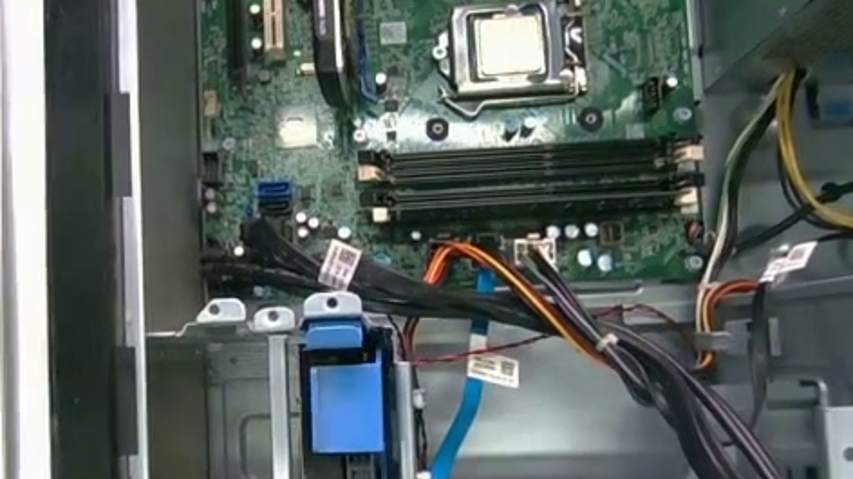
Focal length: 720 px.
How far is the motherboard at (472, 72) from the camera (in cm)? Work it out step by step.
Physical size ~ 24.9 cm
Edges: (201, 72), (696, 72)
Apparent size = 696 - 201 = 495 px
Distance = focal length * physical size / apparent size = 720 * 24.9 / 495 = 36.2 cm
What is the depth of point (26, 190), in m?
0.402
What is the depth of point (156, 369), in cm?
29.4
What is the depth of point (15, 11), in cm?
41.0
